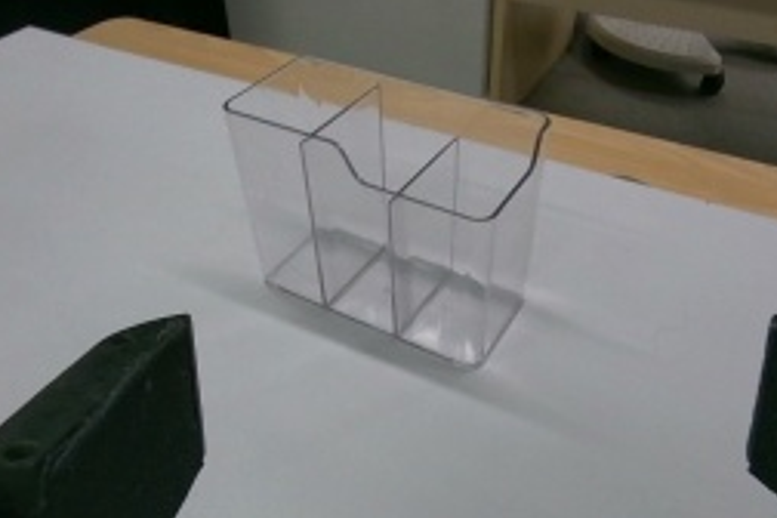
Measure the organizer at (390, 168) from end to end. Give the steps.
True size ≈ 13.2 cm
Edges: (240, 175), (528, 245)
Size in the image = √((528 − 240)² + (245 − 175)²) = 296 px
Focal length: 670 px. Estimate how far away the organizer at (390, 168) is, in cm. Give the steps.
Distance from the camera = focal length × true size ÷ size in the image = 670 × 13.2 ÷ 296 = 29.9 cm
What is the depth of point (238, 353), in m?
0.32
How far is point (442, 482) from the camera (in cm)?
26.6
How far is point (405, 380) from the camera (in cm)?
30.4
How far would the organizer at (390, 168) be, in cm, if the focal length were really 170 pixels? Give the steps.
Distance from the camera = focal length × true size ÷ size in the image = 170 × 13.2 ÷ 296 = 7.6 cm
